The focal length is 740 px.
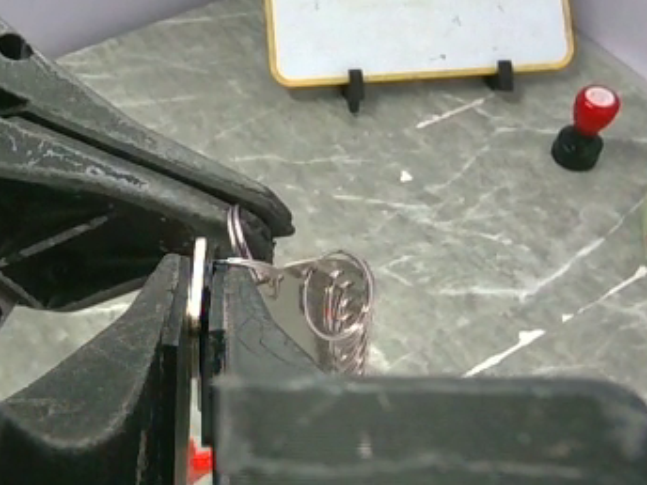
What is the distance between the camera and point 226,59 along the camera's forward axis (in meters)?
0.766

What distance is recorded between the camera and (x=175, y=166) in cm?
17.1

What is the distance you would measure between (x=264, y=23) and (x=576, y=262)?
0.409 m

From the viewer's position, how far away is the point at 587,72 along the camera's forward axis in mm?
779

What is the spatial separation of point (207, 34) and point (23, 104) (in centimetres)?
64.9

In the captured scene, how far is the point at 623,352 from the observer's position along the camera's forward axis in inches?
23.25

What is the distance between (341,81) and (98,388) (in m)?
0.657

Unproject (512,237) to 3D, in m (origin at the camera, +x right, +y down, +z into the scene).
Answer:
(0.157, -0.005, 0.648)

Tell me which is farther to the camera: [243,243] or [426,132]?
[426,132]

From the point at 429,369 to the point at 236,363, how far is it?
493 millimetres

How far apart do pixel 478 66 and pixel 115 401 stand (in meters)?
0.702

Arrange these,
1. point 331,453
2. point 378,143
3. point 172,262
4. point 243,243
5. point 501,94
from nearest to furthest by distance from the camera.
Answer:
1. point 331,453
2. point 172,262
3. point 243,243
4. point 378,143
5. point 501,94

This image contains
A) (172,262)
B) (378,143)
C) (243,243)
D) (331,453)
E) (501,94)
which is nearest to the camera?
(331,453)

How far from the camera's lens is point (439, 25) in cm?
72.9

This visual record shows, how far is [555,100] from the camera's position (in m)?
0.748

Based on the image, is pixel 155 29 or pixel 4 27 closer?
pixel 4 27

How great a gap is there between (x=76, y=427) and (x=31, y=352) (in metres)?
0.534

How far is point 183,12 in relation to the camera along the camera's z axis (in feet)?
2.676

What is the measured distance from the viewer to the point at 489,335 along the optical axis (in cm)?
59.2

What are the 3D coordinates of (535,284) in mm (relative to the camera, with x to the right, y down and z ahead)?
(167, 33, 620)

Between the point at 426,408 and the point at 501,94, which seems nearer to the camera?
the point at 426,408

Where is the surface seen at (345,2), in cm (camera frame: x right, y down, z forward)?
(2.1, -23.5, 71.7)

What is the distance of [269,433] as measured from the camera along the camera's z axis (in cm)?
3.7
